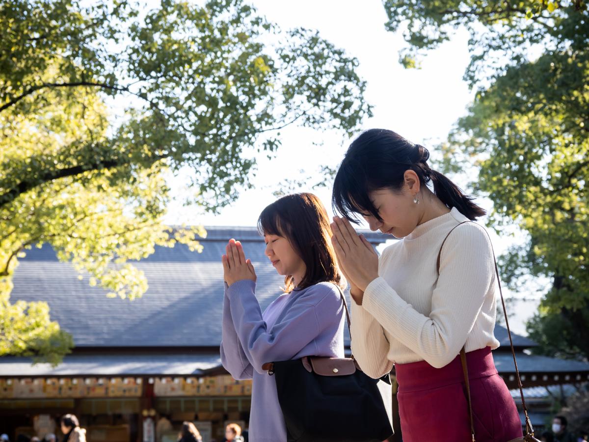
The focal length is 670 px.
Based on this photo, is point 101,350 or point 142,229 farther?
point 101,350

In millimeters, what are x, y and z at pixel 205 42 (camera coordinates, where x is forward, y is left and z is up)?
(7109, 939, 1886)

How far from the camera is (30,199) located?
29.8ft

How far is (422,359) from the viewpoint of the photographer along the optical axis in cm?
150

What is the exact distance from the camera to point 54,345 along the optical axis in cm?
1023

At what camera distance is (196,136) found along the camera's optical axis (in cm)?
681

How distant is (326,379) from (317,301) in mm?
242

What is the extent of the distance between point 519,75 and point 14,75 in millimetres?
5914

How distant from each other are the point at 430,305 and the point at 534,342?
48.6 feet

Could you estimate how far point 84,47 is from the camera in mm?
6906

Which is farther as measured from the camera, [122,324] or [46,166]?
[122,324]

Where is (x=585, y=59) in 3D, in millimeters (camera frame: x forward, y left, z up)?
(7773, -3370, 1869)

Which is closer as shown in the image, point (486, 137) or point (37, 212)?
point (37, 212)

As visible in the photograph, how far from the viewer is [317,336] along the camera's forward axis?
79.7 inches

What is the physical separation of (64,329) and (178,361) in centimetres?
276

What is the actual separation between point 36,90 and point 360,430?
644 cm

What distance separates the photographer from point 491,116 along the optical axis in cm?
1541

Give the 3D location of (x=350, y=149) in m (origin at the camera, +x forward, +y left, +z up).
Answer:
(1.68, -0.14, 0.18)

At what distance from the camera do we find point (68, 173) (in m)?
7.54

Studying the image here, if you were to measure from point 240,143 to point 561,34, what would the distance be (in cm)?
418

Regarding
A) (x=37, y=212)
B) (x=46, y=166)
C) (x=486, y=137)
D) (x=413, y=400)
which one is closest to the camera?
(x=413, y=400)

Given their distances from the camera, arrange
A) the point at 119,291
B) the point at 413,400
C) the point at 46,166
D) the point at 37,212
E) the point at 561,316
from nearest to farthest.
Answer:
the point at 413,400
the point at 46,166
the point at 37,212
the point at 119,291
the point at 561,316

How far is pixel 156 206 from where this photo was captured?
29.3ft
